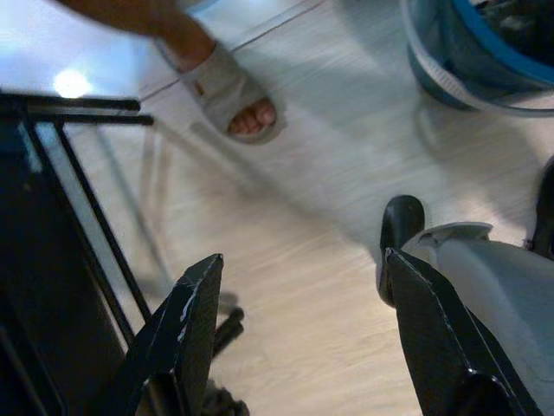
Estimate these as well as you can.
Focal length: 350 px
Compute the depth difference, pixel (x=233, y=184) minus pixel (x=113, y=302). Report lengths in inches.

Roughly 5.8 inches farther from the camera.

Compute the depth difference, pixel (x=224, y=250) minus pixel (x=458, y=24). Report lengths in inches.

Roughly 11.8 inches farther from the camera.

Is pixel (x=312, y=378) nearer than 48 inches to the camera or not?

yes

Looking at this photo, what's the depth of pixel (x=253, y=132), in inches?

23.7 inches from the camera.

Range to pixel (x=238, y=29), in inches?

24.0 inches or so.

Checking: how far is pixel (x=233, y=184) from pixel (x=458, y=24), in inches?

approx 16.3 inches

